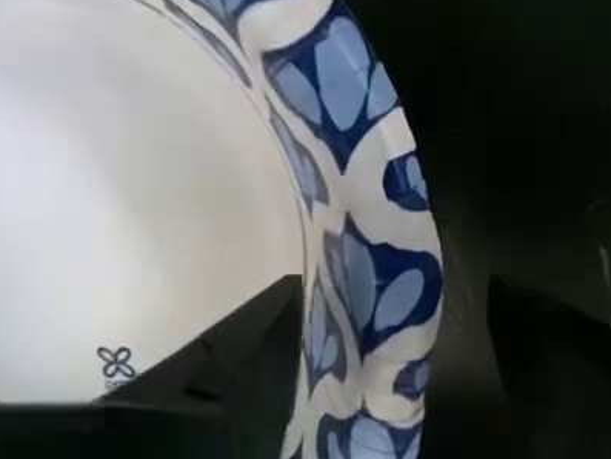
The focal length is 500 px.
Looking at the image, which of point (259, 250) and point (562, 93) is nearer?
point (562, 93)

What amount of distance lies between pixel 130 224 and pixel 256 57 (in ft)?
0.245

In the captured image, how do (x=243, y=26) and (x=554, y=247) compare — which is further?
(x=554, y=247)

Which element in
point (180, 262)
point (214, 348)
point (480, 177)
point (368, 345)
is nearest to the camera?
point (214, 348)

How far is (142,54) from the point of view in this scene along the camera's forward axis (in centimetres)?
11.8

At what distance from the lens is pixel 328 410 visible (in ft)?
0.365

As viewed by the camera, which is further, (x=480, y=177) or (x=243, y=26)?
(x=480, y=177)

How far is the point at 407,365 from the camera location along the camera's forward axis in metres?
0.092

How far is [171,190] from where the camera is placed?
133mm

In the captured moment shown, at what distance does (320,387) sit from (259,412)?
0.045 meters

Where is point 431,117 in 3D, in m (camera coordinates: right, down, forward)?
(0.031, -0.027, 0.119)

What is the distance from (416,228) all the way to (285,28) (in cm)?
3.8

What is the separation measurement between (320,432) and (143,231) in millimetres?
70

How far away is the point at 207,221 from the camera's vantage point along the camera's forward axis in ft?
0.439

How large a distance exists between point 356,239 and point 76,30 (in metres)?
0.084

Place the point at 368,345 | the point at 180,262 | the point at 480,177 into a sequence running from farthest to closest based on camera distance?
the point at 180,262 → the point at 480,177 → the point at 368,345

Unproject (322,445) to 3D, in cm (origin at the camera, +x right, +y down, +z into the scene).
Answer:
(0.4, 4.8, 11.2)

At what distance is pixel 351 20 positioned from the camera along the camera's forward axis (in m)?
0.076

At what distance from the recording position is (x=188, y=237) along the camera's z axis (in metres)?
0.138

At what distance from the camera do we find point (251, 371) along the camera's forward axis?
6.8 centimetres

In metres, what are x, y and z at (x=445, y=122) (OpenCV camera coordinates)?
(0.034, -0.026, 0.118)

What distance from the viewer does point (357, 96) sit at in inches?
3.10

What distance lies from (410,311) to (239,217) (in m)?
0.057
